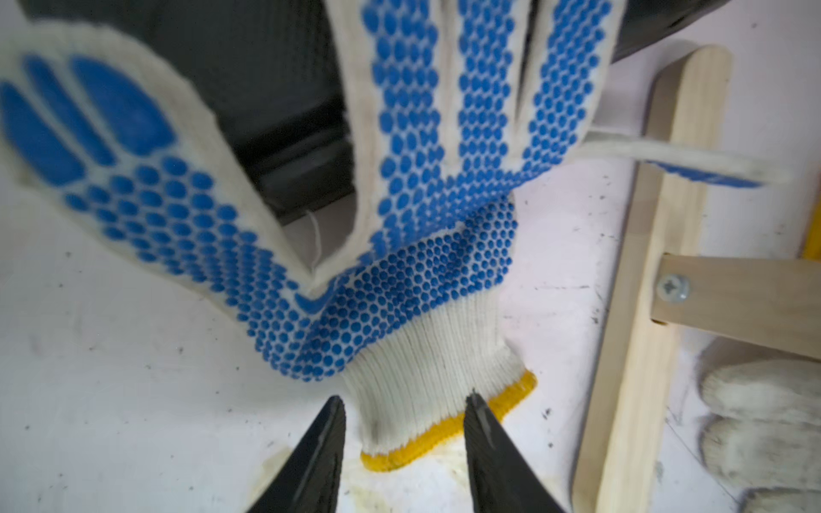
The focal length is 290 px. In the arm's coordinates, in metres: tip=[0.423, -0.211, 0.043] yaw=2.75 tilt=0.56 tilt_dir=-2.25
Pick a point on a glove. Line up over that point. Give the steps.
Glove: at (112, 140)
Going straight down, the gripper lands at: (398, 392)
Offset right in the image ≈ -0.054 m
Offset up in the image ≈ 0.062 m
Image right, in the arm's axes = (cos(yaw), sin(yaw)) = (cos(2.75), sin(2.75)) = (-0.924, 0.382)
Image up, in the arm's axes = (-sin(yaw), cos(yaw)) = (-0.382, -0.924)
Move = offset right * image right + offset up * image up = -0.054 * (-0.924, 0.382) + 0.062 * (-0.382, -0.924) = (0.026, -0.078) m
Goal = tip + move = (0.423, -0.211) + (0.026, -0.078) = (0.449, -0.289) m
Distance to move = sqrt(0.026^2 + (-0.078)^2) = 0.082 m
Lined up already (within 0.02 m)? 0.082 >= 0.02, so no
